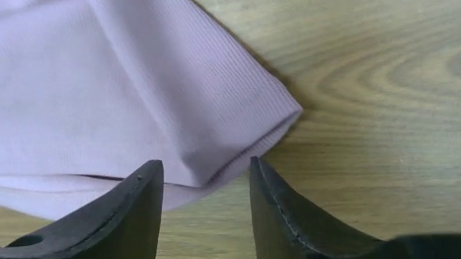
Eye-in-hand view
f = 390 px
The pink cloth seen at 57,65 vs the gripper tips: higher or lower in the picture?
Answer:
higher
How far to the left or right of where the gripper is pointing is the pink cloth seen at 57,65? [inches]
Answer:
left 2.8 in
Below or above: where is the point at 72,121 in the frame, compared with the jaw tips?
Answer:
above
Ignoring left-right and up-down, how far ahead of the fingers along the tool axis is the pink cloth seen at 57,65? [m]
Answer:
around 0.057 m
